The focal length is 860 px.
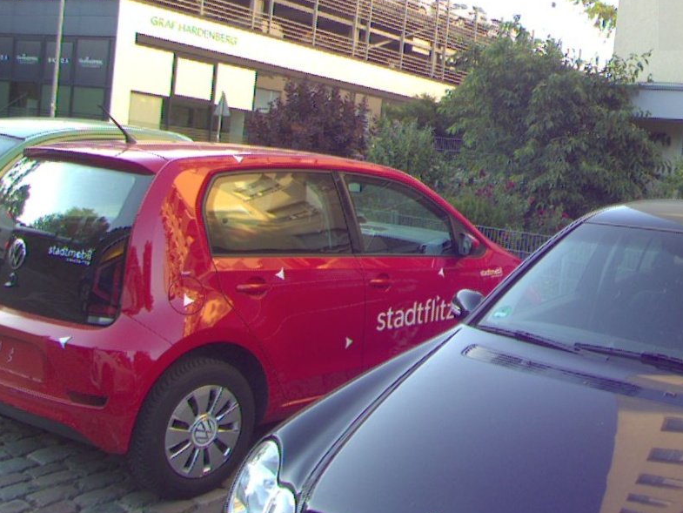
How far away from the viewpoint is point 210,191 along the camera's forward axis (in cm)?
407

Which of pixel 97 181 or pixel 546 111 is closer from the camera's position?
pixel 97 181

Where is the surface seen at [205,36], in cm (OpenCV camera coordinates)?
(-459, -747, 3155)

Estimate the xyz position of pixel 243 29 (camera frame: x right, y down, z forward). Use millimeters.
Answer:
(-3638, -8467, 34377)

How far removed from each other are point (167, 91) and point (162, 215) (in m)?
28.1

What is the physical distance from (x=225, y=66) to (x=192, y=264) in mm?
29542

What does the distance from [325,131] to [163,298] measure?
10.5 m

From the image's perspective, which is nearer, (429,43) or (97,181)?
(97,181)

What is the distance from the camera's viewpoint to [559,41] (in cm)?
1186

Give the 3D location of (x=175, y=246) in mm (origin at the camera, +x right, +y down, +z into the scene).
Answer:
(-674, -41, 3838)

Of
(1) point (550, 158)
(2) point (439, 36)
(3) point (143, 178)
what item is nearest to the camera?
(3) point (143, 178)

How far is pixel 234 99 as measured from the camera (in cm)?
3286

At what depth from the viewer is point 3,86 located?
3765cm

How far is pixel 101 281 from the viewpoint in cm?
390

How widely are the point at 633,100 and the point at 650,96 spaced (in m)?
0.26

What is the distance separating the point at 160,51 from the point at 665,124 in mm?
21435

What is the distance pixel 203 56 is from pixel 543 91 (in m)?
21.6

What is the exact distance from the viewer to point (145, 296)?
3.78 meters

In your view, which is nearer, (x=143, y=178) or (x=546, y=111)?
(x=143, y=178)

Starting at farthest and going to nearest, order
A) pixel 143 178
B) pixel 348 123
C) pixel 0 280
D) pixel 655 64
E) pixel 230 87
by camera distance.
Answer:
pixel 230 87, pixel 348 123, pixel 655 64, pixel 0 280, pixel 143 178

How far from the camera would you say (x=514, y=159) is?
41.6 ft

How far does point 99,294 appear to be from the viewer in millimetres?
3870

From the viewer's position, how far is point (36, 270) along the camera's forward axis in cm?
408
